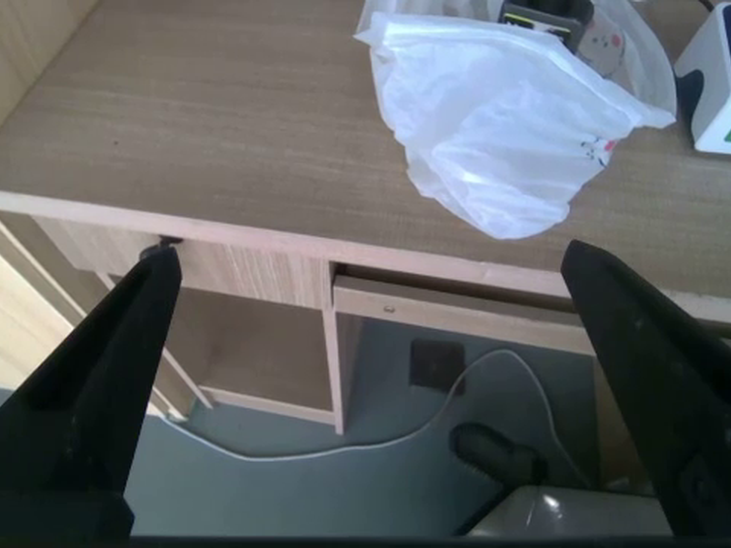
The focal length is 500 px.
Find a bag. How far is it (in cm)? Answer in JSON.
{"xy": [507, 114], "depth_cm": 30.7}
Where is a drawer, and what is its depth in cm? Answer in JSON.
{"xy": [280, 279], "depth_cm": 45.0}
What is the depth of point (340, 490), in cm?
88.5
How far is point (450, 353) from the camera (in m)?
1.01
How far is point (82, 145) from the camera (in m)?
0.42
